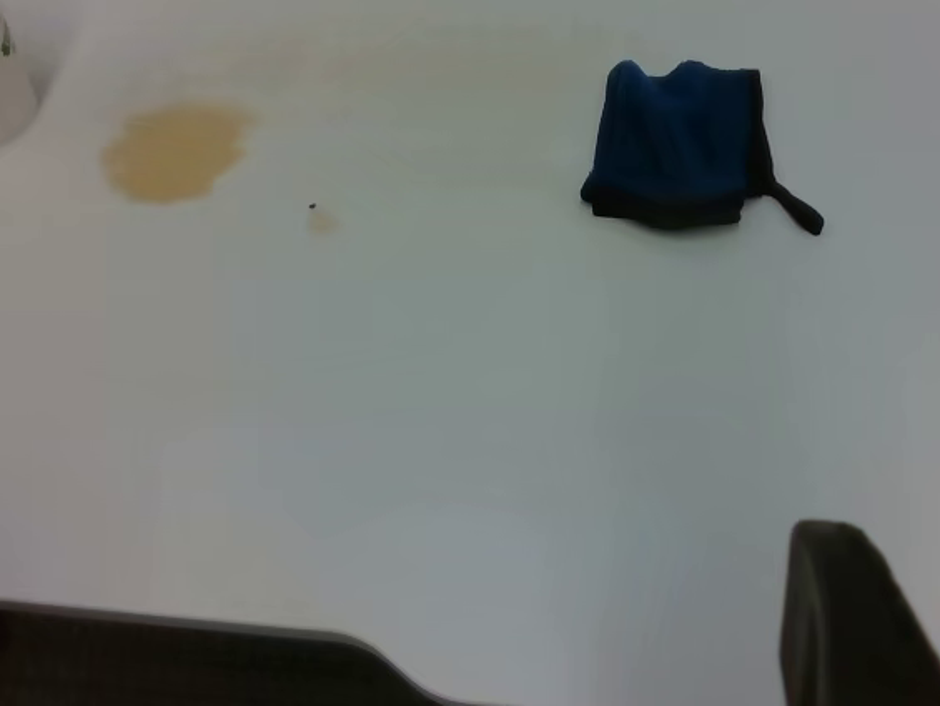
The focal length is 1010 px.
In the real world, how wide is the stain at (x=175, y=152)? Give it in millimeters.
About 85 millimeters.
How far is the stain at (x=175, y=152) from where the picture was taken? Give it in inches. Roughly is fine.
Estimated at 25 inches.
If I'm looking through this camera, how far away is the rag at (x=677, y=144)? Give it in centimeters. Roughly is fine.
Maybe 60 centimeters.
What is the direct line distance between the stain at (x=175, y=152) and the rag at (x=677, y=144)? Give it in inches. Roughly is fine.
Around 12 inches.
